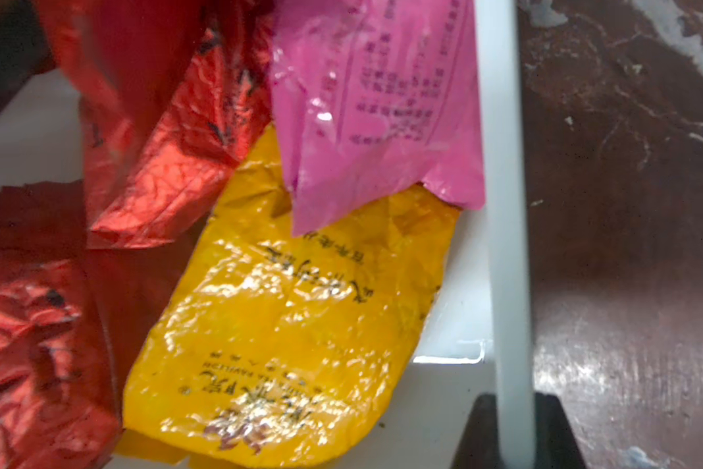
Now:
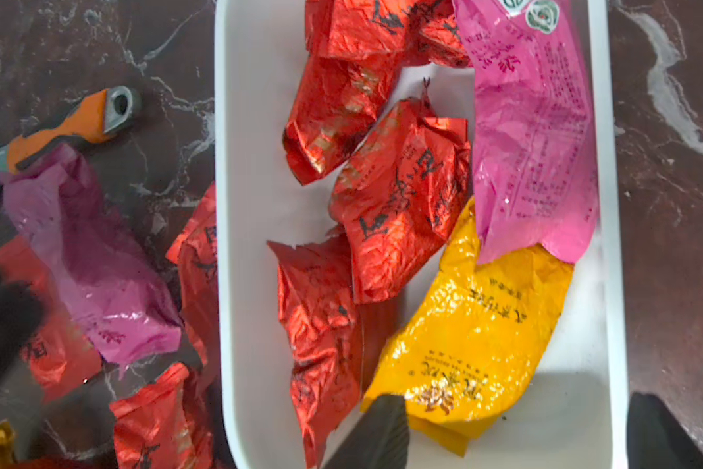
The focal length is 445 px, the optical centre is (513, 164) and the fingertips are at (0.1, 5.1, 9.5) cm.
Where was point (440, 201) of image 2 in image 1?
[231, 98]
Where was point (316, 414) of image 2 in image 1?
out of view
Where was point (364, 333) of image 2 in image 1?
[109, 325]
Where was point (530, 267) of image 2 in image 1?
[383, 212]
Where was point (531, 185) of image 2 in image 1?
[373, 79]
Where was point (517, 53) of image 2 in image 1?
out of view
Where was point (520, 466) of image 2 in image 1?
out of view
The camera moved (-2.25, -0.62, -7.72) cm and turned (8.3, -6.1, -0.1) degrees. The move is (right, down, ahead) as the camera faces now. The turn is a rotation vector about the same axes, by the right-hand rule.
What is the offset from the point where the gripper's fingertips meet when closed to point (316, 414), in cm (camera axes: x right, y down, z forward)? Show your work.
Same point in image 1: out of view, so can't triangulate
Depth ~ 18.6 cm
Right of the camera ~ -8.2 cm
Down from the camera ~ 9.8 cm
Offset = (right, down, depth) - fingertips = (-8.2, 9.8, 18.6) - (0.1, 5.1, 9.5) = (-8.3, 4.7, 9.1) cm
Would the fingertips close on that exact spot? no
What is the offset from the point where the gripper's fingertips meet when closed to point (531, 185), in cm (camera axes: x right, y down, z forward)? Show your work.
Same point in image 1: (373, 79)
Lens distortion: small
Corrected for the turn = (373, 79) rotated by (-8.3, 6.1, 0.1) degrees = (426, 146)
Parallax in x = 426 - 531 = -105 px
Pixels from centre = 426 - 513 = -87 px
Depth = (focal length * move right - pixels from centre * move ahead) / parallax = (445 * (-2.25) - (-87) * (-7.72)) / (-105) = (-1001.25 - 671.64) / (-105) = -1672.89 / (-105) = 15.9 cm
Right of the camera = (x - centre x) * depth / focal length = (531 - 513) * 15.9 / 445 = 0.6 cm
Down from the camera = (y - centre y) * depth / focal length = (185 - 164) * 15.9 / 445 = 0.8 cm
Offset = (right, down, depth) - fingertips = (0.6, 0.8, 15.9) - (0.1, 5.1, 9.5) = (0.5, -4.3, 6.4) cm
Would the fingertips close on that exact spot? no
